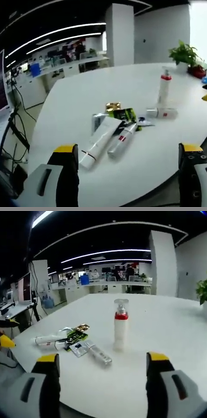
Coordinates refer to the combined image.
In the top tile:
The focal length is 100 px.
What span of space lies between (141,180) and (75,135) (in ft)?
0.776

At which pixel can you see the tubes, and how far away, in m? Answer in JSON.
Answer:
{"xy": [103, 141], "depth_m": 0.246}

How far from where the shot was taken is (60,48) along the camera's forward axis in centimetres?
417.1

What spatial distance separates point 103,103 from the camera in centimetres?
45.3

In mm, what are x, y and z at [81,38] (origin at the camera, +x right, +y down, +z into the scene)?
(-1491, -3658, 4641)

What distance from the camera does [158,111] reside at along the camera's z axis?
0.978 ft

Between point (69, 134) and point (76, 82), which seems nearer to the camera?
point (69, 134)

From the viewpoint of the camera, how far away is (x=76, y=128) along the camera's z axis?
33.5cm

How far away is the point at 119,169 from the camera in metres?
0.190

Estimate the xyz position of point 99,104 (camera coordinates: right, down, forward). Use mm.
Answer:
(-17, 2, 451)

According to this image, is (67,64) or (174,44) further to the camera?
(67,64)

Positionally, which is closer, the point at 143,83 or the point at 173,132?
the point at 173,132

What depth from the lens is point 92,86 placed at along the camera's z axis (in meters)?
0.663

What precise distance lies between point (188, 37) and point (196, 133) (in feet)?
8.374

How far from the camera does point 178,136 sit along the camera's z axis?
0.220 metres

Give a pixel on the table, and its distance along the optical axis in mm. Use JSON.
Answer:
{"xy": [79, 96], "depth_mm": 559}

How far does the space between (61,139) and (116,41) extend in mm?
2802

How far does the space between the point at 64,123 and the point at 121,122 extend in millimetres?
225

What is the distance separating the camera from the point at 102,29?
4518 millimetres
